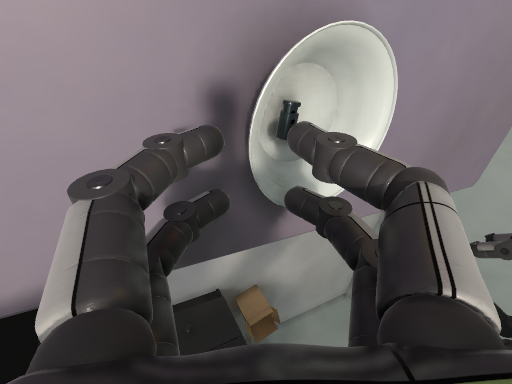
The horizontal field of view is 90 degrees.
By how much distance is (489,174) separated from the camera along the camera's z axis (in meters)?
1.37

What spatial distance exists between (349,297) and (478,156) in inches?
89.85

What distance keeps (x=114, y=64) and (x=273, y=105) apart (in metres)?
0.10

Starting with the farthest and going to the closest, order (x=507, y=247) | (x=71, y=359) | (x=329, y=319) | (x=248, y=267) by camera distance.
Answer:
(x=329, y=319) > (x=248, y=267) > (x=507, y=247) > (x=71, y=359)

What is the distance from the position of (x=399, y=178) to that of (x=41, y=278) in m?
0.22

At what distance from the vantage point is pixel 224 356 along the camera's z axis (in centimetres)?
3.7

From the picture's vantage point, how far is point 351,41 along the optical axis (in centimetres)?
15.7

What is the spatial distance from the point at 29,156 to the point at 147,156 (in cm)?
9.2

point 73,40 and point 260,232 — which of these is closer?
point 73,40

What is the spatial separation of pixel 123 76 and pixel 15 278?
5.72 inches

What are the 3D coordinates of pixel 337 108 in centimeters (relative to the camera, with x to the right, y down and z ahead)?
(7.0, -7.1, 21.9)

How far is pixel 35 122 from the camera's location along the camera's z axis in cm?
13.0

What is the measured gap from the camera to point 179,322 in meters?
1.25

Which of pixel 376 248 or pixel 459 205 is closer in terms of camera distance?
pixel 376 248

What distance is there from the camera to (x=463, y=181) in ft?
1.49

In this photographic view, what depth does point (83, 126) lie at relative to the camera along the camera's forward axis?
14.0 cm

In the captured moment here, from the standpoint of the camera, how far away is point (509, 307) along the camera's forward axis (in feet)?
4.53

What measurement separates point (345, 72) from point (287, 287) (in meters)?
1.84

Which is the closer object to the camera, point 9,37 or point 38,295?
point 9,37

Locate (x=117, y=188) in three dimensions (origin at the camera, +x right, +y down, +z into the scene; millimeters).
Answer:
(-40, -1, 75)

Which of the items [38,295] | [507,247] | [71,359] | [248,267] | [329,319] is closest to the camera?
[71,359]

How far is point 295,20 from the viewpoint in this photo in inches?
6.60

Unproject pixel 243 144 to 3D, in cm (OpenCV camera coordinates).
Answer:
(-1.0, -3.6, 19.6)
